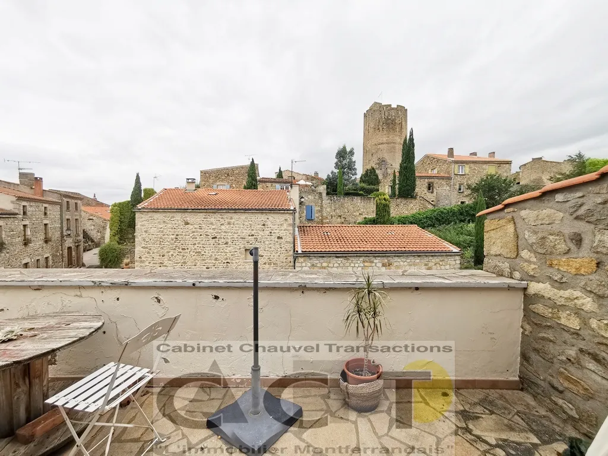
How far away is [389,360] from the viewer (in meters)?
2.56

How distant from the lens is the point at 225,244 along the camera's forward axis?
37.9 ft

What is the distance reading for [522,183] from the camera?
99.1 ft

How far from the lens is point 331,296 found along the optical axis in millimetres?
2506

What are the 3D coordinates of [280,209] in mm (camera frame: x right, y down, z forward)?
(-1024, -817, 11344)

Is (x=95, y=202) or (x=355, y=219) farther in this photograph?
(x=95, y=202)

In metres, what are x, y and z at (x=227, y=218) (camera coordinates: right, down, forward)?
(-3.36, -0.43, 11.43)

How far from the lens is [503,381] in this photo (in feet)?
8.27

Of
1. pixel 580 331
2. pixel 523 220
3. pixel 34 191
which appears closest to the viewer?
pixel 580 331

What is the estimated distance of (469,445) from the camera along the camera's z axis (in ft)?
6.17

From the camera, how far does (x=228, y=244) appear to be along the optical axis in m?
11.6

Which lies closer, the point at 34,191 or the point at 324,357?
the point at 324,357

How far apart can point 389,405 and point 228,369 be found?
1.52 metres

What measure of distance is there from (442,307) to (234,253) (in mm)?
10114

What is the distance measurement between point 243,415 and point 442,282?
208 centimetres

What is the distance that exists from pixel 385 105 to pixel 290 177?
16178mm

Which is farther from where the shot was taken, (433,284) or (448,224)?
(448,224)

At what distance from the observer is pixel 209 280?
248 cm

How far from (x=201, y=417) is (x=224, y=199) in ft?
36.7

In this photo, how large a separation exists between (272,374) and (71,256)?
24.9m

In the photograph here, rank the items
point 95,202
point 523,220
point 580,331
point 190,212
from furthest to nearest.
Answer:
point 95,202
point 190,212
point 523,220
point 580,331

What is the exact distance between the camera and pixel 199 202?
38.7 feet

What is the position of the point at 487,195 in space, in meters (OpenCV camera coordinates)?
(16.54, -2.91, 23.39)
